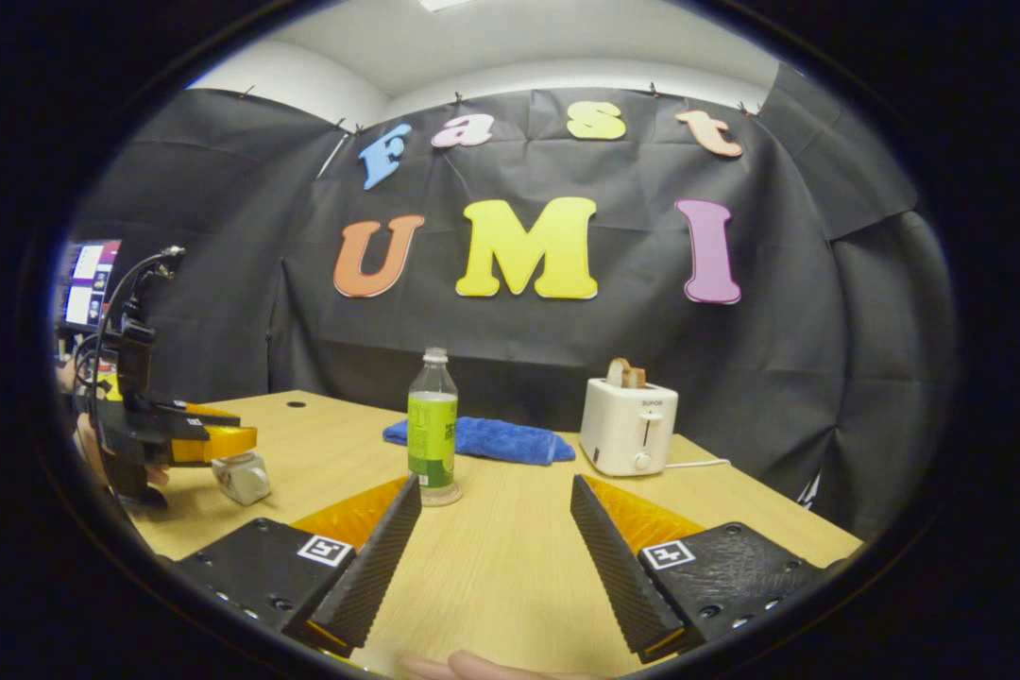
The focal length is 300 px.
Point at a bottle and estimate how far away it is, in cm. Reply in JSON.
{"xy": [432, 426], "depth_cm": 34.2}
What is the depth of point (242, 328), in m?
0.835
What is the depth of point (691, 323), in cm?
59.6
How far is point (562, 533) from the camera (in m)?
0.281
